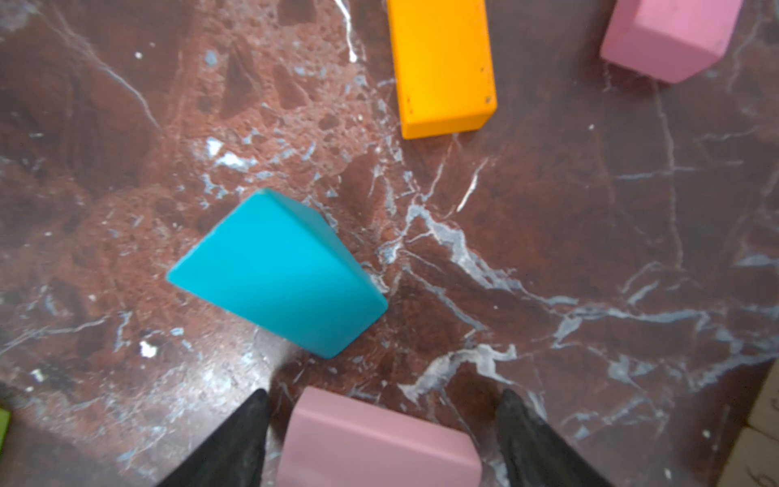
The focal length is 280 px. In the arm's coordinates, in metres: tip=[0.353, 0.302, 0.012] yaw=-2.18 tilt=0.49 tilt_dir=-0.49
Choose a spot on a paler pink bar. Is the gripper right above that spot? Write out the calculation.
Paler pink bar: at (379, 442)
Where the gripper would land: (376, 402)
Gap right in the image ≈ 0.000 m
Gap up in the image ≈ -0.007 m
Image right, in the arm's axes = (cos(yaw), sin(yaw)) = (cos(-2.18), sin(-2.18)) = (-0.572, -0.820)
Image up, in the arm's axes = (-sin(yaw), cos(yaw)) = (0.820, -0.572)
Move = gap right × image right + gap up × image up = 0.000 × (-0.572, -0.820) + (-0.007) × (0.820, -0.572) = (-0.006, 0.004) m
Target = tip + move = (0.353, 0.302) + (-0.006, 0.004) = (0.347, 0.306) m
Length of the move = √((-0.006)² + 0.004²) = 0.007 m
Lined up (within 0.02 m)? 0.007 < 0.02, so yes
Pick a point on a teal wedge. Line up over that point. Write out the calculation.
Teal wedge: at (278, 274)
Where the gripper would land: (376, 402)
Gap right in the image ≈ -0.025 m
Gap up in the image ≈ 0.042 m
Image right, in the arm's axes = (cos(yaw), sin(yaw)) = (cos(-2.18), sin(-2.18)) = (-0.572, -0.820)
Image up, in the arm's axes = (-sin(yaw), cos(yaw)) = (0.820, -0.572)
Move = gap right × image right + gap up × image up = -0.025 × (-0.572, -0.820) + 0.042 × (0.820, -0.572) = (0.049, -0.004) m
Target = tip + move = (0.353, 0.302) + (0.049, -0.004) = (0.402, 0.298) m
Length of the move = √(0.049² + (-0.004)²) = 0.049 m
Lined up to begin with (within 0.02 m)? 0.049 ≥ 0.02, so no
